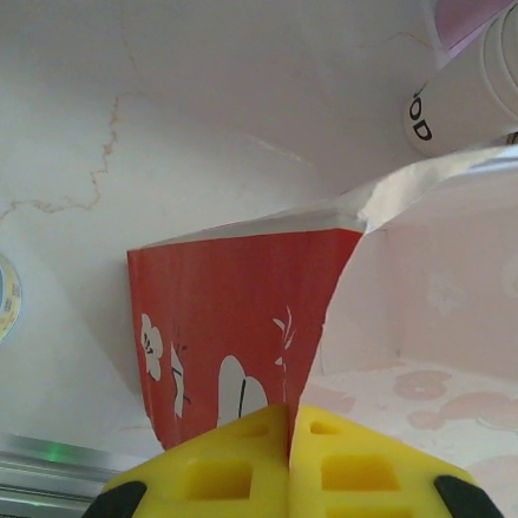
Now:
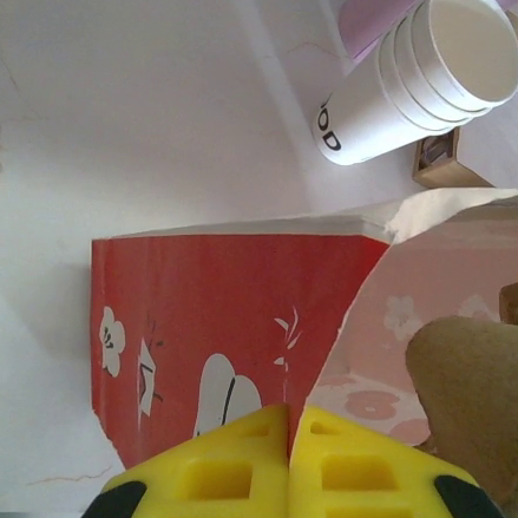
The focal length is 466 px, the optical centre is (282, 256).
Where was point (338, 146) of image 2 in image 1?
[428, 136]
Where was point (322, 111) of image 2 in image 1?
[415, 100]
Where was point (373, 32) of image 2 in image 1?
[472, 23]
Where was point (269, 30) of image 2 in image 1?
[366, 19]
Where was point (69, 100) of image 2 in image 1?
[178, 79]
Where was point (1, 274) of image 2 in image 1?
[110, 234]
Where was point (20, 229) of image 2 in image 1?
[129, 195]
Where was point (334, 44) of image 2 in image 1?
[429, 35]
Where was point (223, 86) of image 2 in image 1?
[319, 72]
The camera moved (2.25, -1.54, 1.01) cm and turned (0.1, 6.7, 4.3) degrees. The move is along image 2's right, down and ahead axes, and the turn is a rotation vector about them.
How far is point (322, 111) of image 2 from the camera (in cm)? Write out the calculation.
Match in image 1: (415, 100)
Lens distortion: small
With the camera's turn undone = (415, 100) rotated by (-0.1, -6.7, -4.3) degrees = (346, 97)
Disparity in x = 346 − 322 = 24 px
Pixels from centre = 346 − 282 = 64 px
Depth = (focal length × move right − pixels from centre × move ahead) / disparity = (466 × 2.25 − 64 × 1.01) / 24 = (1048.5 − 64.64) / 24 = 983.86 / 24 = 41.0 cm
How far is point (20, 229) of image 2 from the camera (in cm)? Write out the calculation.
Match in image 1: (129, 195)
Lens distortion: small
With the camera's turn undone = (129, 195) rotated by (-0.1, -6.7, -4.3) degrees = (62, 207)
Disparity in x = 62 − 20 = 42 px
Pixels from centre = 62 − 282 = -220 px
Depth = (focal length × move right − pixels from centre × move ahead) / disparity = (466 × 2.25 − (-220) × 1.01) / 42 = (1048.5 − (-222.2)) / 42 = 1270.7 / 42 = 30.3 cm
